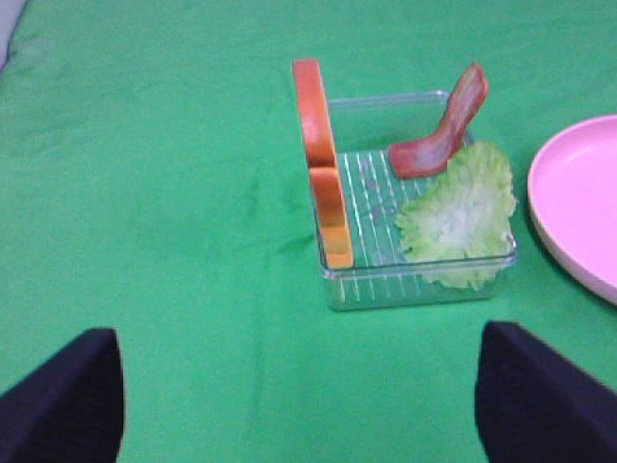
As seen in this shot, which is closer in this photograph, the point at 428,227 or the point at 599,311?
the point at 599,311

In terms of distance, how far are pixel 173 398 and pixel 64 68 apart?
427 millimetres

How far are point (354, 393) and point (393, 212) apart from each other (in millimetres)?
166

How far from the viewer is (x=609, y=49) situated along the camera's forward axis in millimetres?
681

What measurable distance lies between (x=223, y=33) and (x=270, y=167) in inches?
9.61

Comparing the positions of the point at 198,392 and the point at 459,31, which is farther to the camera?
the point at 459,31

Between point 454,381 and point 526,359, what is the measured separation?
0.34 meters

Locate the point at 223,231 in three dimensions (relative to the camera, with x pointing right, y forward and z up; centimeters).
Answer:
(-6.9, 51.7, 0.0)

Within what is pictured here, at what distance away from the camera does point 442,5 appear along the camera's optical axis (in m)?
0.76

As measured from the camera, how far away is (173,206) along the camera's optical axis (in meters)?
0.54

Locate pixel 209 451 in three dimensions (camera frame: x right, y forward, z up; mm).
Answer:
(-60, 395, -133)

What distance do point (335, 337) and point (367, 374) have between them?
3.5 cm

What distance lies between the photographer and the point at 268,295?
47.3 cm

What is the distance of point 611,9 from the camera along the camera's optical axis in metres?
0.74

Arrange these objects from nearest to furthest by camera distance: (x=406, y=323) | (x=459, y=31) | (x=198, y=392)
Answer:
(x=198, y=392) < (x=406, y=323) < (x=459, y=31)

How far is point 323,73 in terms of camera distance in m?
0.67

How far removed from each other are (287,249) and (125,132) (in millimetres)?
219

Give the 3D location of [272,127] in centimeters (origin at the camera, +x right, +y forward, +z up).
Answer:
(-3.4, 60.7, 9.9)

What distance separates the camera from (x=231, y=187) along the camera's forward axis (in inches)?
21.72

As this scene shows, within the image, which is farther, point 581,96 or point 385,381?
point 581,96

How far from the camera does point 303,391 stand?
421mm

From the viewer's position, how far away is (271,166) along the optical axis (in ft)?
1.86

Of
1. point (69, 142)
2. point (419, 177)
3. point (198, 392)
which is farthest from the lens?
point (69, 142)
